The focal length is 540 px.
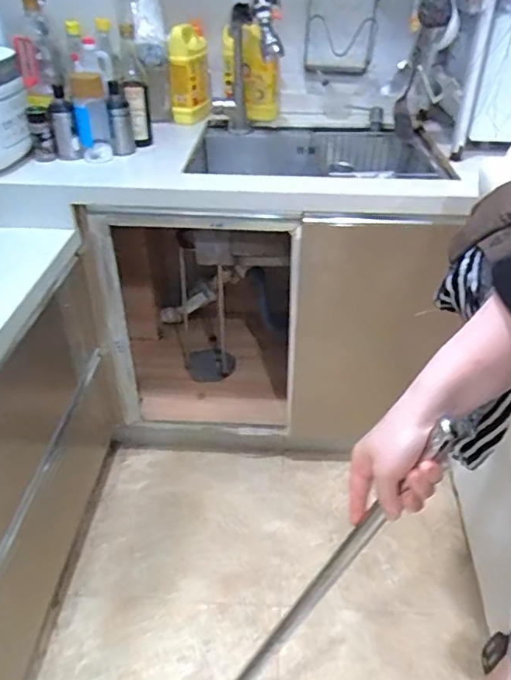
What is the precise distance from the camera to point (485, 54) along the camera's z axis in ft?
3.619

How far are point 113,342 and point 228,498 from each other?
0.518m

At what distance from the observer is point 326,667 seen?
1120mm

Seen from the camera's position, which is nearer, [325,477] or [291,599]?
[291,599]

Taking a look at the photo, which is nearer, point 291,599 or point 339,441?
point 291,599

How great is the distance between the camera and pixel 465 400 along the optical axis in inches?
17.59

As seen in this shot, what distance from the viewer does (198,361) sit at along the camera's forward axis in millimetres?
1754

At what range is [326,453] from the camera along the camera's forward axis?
159.2cm

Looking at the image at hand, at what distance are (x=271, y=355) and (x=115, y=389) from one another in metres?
0.494

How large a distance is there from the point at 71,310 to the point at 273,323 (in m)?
0.586

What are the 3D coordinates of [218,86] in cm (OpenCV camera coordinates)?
(-10.1, -69.8, 147.9)

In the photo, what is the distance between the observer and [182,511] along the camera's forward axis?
1426 mm

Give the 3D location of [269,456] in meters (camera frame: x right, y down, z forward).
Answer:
(0.040, 0.341, 1.572)

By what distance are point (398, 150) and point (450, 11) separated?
0.370 meters

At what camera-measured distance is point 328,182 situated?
1.145 m

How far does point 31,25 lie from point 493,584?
1.478 m

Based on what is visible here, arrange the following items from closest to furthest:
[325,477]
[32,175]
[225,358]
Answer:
1. [32,175]
2. [325,477]
3. [225,358]

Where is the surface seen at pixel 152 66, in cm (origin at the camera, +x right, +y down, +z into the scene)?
(-25.8, -68.8, 135.3)

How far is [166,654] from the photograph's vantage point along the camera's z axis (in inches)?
44.98

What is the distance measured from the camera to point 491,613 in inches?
41.92

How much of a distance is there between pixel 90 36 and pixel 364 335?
3.515 ft

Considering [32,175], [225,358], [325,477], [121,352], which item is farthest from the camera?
[225,358]

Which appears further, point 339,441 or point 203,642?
point 339,441
